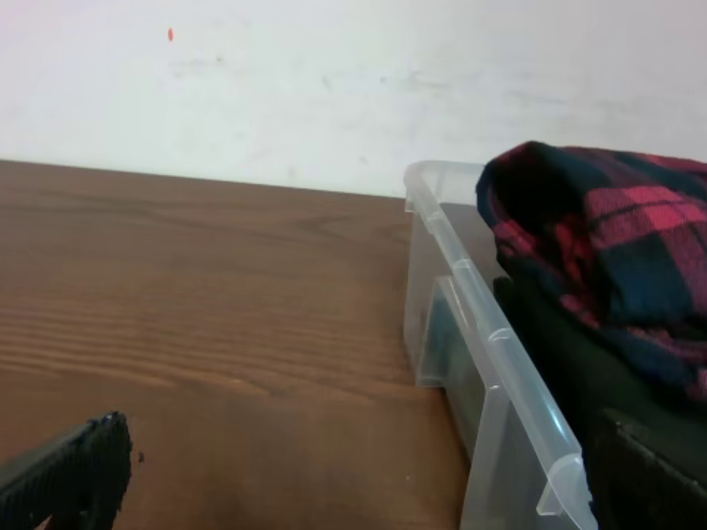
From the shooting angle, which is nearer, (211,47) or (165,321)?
(165,321)

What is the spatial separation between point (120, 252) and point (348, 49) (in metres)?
0.323

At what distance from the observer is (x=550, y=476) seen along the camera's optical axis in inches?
5.41

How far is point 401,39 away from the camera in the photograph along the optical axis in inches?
20.52

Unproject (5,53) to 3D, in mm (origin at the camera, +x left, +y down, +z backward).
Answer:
(399, -242, -537)

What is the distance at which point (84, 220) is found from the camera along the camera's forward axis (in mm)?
492

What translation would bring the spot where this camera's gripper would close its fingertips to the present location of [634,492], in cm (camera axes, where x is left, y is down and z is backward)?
(-4.5, 0.1, 2.2)

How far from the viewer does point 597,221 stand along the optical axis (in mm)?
203

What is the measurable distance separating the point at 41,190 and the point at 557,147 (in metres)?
0.546

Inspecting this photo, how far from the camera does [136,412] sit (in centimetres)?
29.9

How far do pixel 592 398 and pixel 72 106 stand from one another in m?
0.624

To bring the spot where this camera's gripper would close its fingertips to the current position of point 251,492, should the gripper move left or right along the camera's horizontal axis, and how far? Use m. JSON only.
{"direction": "left", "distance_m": 0.055}

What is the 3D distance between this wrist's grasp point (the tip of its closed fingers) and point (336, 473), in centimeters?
20.5

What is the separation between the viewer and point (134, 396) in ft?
1.017

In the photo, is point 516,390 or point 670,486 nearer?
point 670,486

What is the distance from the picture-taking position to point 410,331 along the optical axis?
0.365m

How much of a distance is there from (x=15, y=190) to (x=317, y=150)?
1.141 ft

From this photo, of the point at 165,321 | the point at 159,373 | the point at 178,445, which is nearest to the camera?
the point at 178,445

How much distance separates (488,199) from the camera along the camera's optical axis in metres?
0.278

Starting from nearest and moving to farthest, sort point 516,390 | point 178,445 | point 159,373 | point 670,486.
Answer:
point 670,486
point 516,390
point 178,445
point 159,373

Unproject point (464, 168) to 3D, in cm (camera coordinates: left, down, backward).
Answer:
(-8.1, -7.0, -35.0)

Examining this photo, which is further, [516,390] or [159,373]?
[159,373]

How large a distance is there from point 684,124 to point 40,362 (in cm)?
68.9

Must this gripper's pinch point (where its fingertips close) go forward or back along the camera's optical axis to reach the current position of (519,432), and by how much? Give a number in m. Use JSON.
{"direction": "forward", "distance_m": 0.065}

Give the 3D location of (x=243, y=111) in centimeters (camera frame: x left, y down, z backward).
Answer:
(13.1, -18.3, -56.7)

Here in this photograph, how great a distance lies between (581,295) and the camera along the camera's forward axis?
217 mm

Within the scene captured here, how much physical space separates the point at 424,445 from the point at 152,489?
0.532 ft
